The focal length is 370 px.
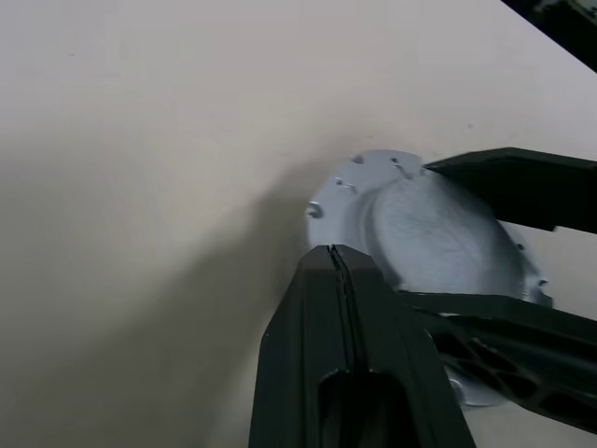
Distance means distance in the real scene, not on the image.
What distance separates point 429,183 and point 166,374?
10.7 cm

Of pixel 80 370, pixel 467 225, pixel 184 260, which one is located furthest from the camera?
pixel 467 225

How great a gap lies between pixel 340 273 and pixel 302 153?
0.275ft

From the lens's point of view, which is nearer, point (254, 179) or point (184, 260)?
point (184, 260)

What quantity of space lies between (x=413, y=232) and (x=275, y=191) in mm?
51

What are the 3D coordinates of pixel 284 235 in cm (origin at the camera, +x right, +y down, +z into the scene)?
(-0.5, 0.3, 12.7)

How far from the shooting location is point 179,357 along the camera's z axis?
0.304ft

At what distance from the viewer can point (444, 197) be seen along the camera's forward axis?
0.134 metres

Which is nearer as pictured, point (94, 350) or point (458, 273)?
point (94, 350)

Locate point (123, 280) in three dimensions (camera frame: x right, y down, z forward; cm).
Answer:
(-4.7, 1.5, 9.7)

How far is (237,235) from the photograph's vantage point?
0.119 metres

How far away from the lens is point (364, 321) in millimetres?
64

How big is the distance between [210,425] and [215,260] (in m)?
0.044

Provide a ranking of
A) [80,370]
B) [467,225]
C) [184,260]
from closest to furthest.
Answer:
[80,370] → [184,260] → [467,225]

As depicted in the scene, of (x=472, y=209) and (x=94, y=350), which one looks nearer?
(x=94, y=350)

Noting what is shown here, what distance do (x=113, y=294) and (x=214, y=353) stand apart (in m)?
0.030

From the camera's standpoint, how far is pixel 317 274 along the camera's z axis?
77 millimetres

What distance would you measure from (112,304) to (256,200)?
0.057 m

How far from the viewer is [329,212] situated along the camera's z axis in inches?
4.71

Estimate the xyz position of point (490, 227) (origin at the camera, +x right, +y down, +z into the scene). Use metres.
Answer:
(0.070, 0.000, 0.133)

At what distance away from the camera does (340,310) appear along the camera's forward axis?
0.067 m

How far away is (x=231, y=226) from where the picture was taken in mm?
120

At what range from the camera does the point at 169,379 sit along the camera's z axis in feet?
0.294
